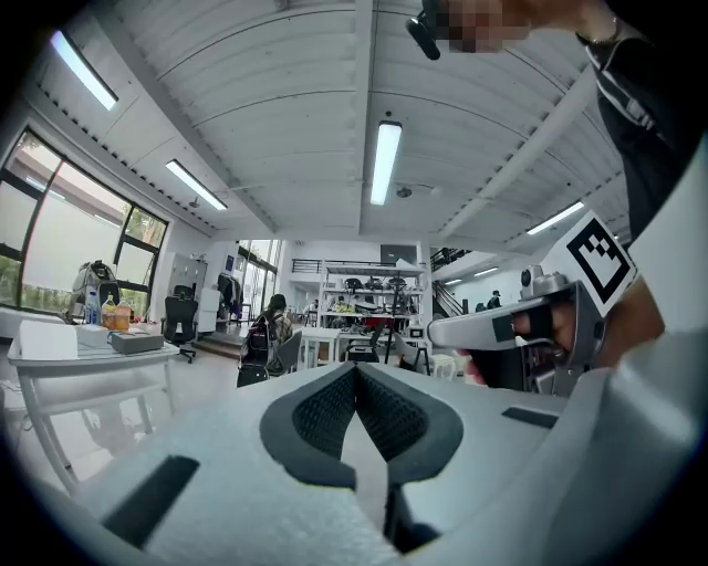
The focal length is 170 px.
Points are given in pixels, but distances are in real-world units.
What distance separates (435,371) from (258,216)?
4.015 meters

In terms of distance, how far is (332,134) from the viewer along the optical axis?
4.842ft

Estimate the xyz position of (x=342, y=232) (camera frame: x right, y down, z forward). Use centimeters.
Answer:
(-23.7, -104.1, 367.3)

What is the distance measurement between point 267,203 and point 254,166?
97.0cm

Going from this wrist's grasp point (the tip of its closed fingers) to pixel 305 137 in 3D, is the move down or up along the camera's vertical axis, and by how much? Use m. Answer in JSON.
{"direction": "up", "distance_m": 1.644}

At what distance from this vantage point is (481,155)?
4.781ft

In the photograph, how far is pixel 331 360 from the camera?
183.6cm

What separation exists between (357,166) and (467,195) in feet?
5.858

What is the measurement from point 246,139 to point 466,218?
354.8 centimetres

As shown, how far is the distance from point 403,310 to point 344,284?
1137 mm

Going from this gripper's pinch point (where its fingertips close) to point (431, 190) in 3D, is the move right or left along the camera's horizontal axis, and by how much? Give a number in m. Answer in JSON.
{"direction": "right", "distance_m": 1.047}

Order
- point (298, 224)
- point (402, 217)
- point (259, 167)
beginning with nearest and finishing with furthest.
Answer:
point (259, 167), point (402, 217), point (298, 224)

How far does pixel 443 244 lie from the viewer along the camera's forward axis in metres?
3.638

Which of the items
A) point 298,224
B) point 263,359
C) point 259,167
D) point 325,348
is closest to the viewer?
point 263,359

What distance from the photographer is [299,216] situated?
126.83 inches

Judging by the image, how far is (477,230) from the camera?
3214 mm

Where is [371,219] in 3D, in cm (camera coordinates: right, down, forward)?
(37.5, -122.6, 331.4)

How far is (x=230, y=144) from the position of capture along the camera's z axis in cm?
143.0

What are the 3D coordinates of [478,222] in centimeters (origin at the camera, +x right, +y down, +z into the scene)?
(262.6, -117.6, 291.7)

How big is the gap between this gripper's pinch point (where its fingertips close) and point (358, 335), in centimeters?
278.0

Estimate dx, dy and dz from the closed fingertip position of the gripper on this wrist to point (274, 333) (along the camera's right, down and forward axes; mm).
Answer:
(-740, 460, 1333)

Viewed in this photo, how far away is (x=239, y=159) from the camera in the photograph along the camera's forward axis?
1.701 meters

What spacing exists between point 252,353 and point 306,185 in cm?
237.4

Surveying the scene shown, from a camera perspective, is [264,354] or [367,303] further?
[367,303]

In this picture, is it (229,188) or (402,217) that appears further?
(402,217)

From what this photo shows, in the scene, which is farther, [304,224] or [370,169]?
[304,224]

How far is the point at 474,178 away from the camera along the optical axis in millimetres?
1858
